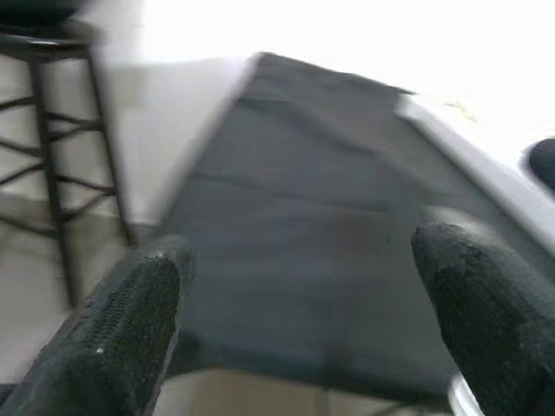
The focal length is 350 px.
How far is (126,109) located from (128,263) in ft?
3.008

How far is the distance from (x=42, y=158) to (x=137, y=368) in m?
0.880

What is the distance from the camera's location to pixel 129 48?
83.4 centimetres

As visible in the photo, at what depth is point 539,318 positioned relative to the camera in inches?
2.43

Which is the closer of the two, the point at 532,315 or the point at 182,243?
the point at 532,315

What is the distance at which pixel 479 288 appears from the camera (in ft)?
0.243

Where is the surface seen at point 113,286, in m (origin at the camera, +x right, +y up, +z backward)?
(-0.035, -0.017, -0.074)

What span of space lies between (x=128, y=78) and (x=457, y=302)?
0.936 m

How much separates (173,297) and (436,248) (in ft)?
0.224

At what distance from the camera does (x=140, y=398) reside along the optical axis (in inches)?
2.70

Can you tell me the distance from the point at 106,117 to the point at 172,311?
0.889 metres

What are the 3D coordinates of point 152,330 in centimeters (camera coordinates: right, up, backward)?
(-2.7, -2.6, -7.5)

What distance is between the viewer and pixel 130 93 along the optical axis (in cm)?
86.9

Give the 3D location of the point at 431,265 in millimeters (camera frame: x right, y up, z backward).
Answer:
(40, -15, -93)

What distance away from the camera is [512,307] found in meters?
0.066

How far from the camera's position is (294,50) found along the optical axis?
0.787 metres

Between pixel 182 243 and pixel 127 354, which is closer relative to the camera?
pixel 127 354

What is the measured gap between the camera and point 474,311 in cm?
7.5

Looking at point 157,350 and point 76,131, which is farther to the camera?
point 76,131

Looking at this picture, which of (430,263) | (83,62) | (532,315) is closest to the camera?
(532,315)

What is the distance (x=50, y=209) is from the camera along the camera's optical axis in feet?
2.647

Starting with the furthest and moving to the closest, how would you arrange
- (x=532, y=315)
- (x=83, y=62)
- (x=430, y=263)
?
(x=83, y=62) > (x=430, y=263) > (x=532, y=315)

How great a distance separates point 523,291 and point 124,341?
7.6 centimetres
